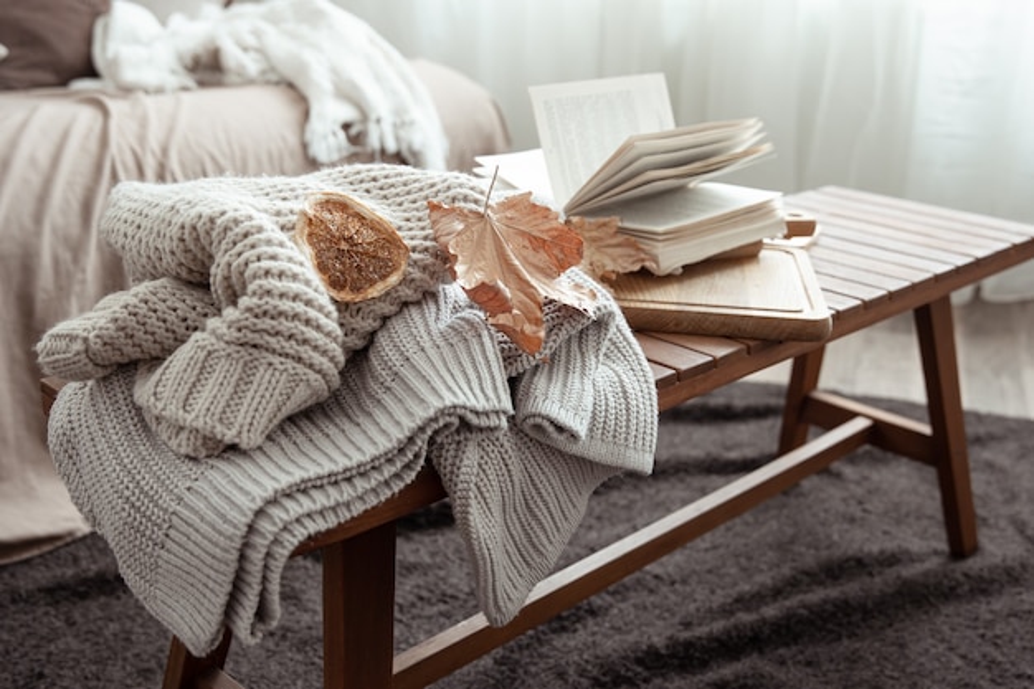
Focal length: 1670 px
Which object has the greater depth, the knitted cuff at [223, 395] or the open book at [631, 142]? open book
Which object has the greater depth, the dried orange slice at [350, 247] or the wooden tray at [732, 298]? wooden tray
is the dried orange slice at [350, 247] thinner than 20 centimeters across Yes
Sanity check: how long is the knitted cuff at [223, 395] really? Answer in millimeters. 117
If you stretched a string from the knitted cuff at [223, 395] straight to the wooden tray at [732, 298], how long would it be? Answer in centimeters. 44.4
